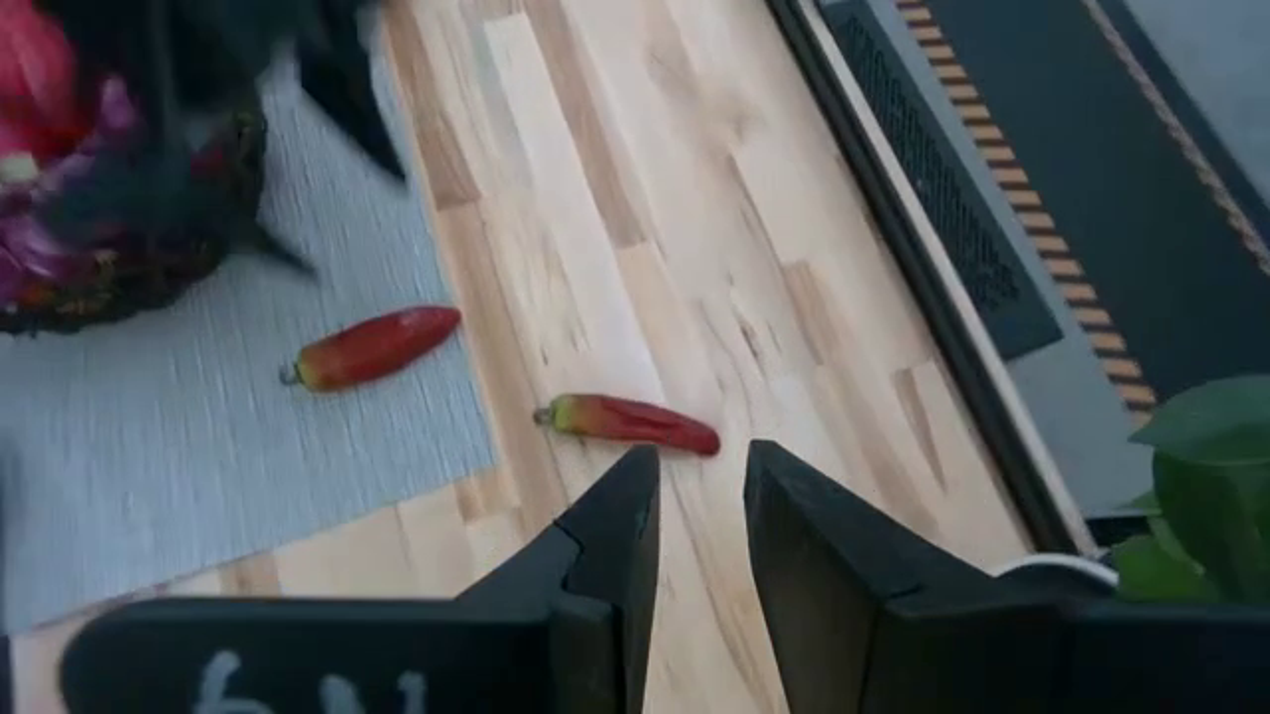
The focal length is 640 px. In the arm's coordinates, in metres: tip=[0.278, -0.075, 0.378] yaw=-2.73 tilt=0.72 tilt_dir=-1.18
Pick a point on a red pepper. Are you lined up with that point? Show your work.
Red pepper: at (588, 415)
Where the gripper would land if it went straight down: (646, 570)
Error right in the image ≈ -0.045 m
Error up in the image ≈ 0.110 m
Image right, in the arm's axes = (cos(yaw), sin(yaw)) = (cos(-2.73), sin(-2.73)) = (-0.916, -0.400)
Image up, in the arm's axes = (-sin(yaw), cos(yaw)) = (0.400, -0.916)
Move = error right × image right + error up × image up = -0.045 × (-0.916, -0.400) + 0.110 × (0.400, -0.916) = (0.085, -0.083) m
New position = tip + move = (0.278, -0.075) + (0.085, -0.083) = (0.363, -0.158) m
Length of the move = √(0.085² + (-0.083)²) = 0.119 m
Lined up (within 0.02 m)? 0.119 ≥ 0.02, so no
